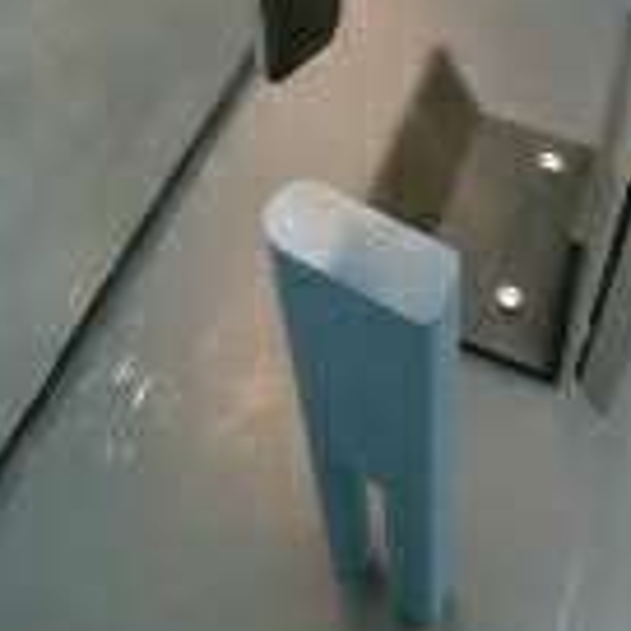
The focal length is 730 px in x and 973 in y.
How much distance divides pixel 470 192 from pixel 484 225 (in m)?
0.020

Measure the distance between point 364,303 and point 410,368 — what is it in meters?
0.018

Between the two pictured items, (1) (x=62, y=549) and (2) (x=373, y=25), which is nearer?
(1) (x=62, y=549)

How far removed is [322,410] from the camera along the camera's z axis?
22.6cm

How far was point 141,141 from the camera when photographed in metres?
0.408

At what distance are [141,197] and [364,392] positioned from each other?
23.2 centimetres

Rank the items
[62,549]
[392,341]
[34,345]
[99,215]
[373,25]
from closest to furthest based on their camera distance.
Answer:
[392,341] → [62,549] → [34,345] → [99,215] → [373,25]

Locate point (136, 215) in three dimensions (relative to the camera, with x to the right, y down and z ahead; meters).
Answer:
(-0.094, -0.040, 0.397)

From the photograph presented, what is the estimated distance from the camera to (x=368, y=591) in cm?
29.8

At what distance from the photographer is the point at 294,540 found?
0.312m

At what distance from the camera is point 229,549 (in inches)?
12.38

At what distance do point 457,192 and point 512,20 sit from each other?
13.0cm

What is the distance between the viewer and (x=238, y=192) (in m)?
0.415

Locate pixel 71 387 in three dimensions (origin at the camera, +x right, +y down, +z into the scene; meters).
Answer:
(-0.117, 0.026, 0.365)

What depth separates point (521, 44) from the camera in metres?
0.449

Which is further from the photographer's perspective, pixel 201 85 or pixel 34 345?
pixel 201 85

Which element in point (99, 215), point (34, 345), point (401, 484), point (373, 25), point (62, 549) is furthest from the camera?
point (373, 25)

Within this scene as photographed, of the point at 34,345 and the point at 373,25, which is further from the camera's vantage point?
the point at 373,25

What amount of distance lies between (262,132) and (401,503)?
246 mm

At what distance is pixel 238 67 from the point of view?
1.490 feet

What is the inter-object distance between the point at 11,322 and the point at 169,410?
79 millimetres

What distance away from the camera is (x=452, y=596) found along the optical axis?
29.2 centimetres

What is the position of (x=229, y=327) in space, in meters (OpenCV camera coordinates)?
(-0.042, 0.004, 0.371)
